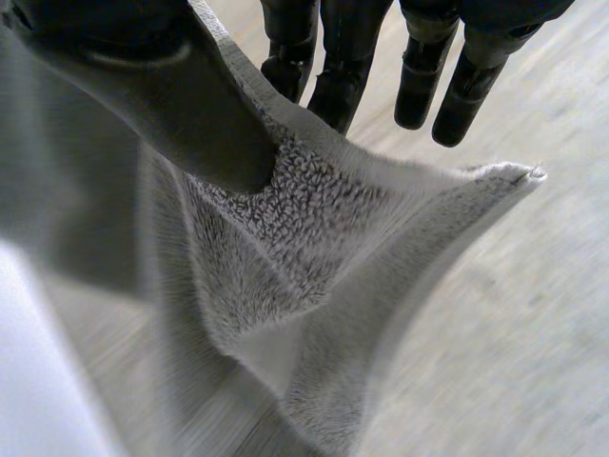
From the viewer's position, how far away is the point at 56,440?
0.477m

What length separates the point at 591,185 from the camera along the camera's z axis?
21.97 inches

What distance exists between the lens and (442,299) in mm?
542

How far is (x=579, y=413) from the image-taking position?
474 mm

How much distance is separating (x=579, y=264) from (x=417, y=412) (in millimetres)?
312

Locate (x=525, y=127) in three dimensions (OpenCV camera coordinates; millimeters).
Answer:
(363, -159, 602)

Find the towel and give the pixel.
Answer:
(304,238)

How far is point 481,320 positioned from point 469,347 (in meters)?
0.043

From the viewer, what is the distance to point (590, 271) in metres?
0.523

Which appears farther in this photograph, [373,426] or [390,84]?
[390,84]

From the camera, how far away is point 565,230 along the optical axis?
0.545 m

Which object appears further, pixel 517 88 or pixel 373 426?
pixel 517 88

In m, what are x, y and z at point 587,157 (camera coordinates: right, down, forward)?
(0.441, -0.104, 0.571)

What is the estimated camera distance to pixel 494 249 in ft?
1.812

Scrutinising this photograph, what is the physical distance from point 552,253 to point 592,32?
40.6 centimetres

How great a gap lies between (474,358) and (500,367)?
0.110ft

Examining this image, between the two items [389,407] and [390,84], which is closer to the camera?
[389,407]

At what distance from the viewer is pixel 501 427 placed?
1.576ft
